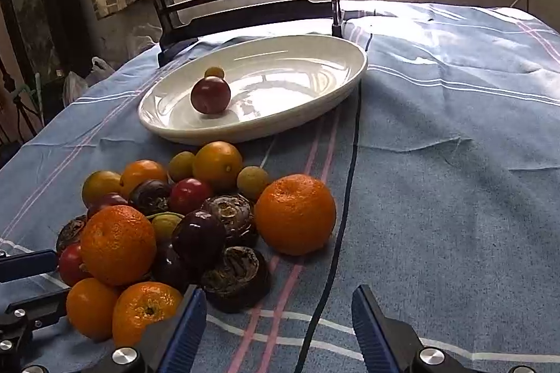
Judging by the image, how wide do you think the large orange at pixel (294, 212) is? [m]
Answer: 0.044
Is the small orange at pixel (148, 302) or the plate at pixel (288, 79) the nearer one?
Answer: small orange
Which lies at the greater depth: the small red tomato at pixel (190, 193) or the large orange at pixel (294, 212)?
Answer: small red tomato
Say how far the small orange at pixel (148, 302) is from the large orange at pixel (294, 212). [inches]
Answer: 3.4
